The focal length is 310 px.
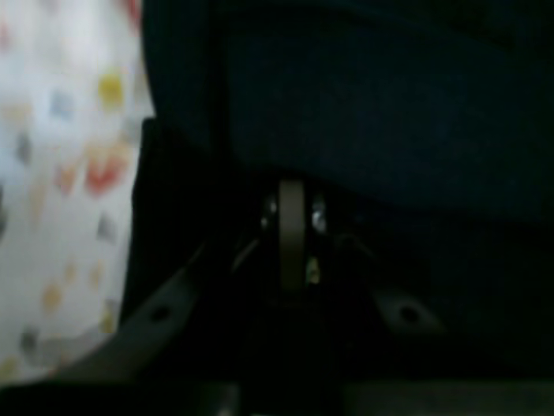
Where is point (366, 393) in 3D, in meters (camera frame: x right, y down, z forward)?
(0.011, 0.023, 0.038)

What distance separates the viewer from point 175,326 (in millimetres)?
61

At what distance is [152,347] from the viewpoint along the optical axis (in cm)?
5.6

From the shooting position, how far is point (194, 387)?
0.04 meters

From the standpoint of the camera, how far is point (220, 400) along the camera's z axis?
0.131 feet

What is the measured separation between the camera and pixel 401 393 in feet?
0.12

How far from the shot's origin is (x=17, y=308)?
13.4cm

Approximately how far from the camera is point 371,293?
2.72 inches

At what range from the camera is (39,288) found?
0.13m

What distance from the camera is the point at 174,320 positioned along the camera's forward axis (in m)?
0.06
